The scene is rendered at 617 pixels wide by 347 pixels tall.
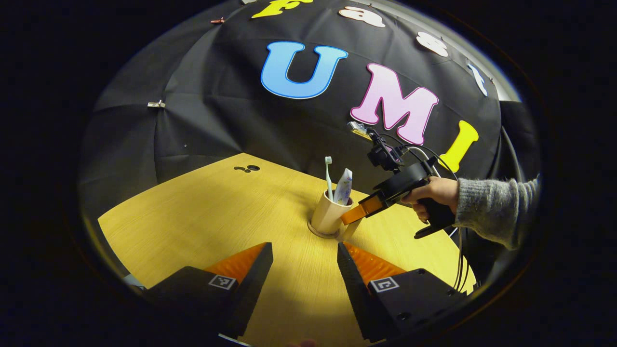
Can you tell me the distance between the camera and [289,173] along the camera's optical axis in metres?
0.695

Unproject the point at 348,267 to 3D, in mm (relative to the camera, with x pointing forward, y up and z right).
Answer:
(105, -86, 34)

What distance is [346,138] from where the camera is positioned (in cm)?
60.2

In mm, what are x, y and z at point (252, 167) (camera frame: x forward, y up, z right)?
(625, 46, -238)

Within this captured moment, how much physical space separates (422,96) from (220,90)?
910 millimetres

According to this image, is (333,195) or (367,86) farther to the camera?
(367,86)

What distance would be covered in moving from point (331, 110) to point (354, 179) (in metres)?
0.364

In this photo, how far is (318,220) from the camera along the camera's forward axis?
1.196 ft

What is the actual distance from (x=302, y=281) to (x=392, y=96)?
2.343 ft

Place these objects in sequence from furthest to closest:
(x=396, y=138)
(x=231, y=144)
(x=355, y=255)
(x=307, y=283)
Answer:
(x=231, y=144), (x=396, y=138), (x=307, y=283), (x=355, y=255)

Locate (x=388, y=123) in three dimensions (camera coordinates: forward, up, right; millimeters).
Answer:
(531, 248, 324)

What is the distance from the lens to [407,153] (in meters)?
0.583

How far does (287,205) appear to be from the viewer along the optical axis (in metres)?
0.452

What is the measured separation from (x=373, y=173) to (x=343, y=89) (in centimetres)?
42.9

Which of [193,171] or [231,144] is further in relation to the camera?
[231,144]

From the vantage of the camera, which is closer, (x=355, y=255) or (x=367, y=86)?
(x=355, y=255)

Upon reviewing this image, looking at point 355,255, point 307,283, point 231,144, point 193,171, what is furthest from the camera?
point 231,144

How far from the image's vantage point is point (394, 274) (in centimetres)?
8.1

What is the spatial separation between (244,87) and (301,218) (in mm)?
644

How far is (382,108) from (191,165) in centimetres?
89.1

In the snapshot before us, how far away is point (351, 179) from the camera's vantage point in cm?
36.0

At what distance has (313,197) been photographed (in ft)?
1.788

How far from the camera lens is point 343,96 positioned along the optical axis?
50.7 cm
